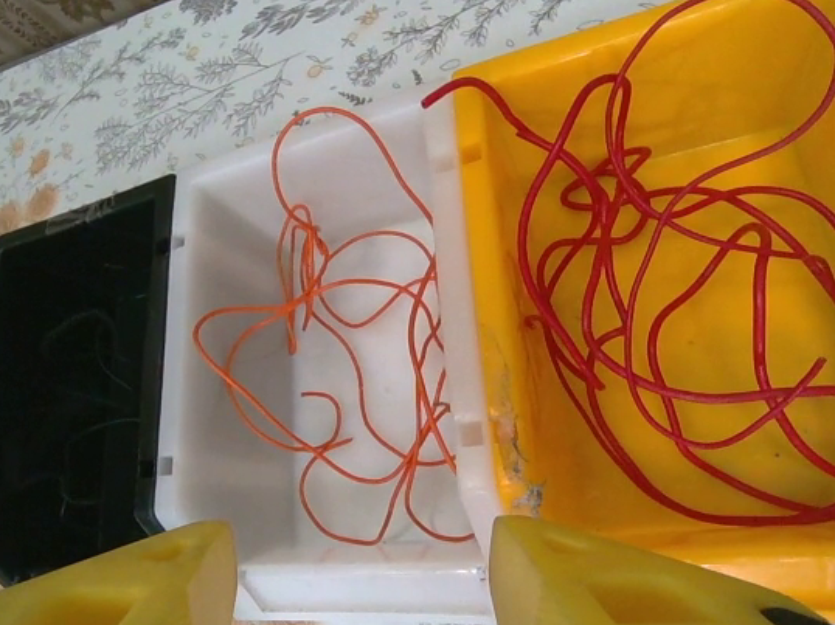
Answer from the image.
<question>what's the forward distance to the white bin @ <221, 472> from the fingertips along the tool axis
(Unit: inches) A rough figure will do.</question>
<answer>around 4 inches</answer>
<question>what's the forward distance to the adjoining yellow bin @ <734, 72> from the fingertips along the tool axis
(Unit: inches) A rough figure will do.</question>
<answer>around 5 inches</answer>
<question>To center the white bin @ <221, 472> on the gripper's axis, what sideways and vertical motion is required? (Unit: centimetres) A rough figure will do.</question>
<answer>5 centimetres to the left, 8 centimetres down</answer>
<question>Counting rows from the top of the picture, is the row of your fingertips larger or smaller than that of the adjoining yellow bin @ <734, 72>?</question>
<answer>larger</answer>
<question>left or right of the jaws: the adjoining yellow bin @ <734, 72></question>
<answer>right</answer>
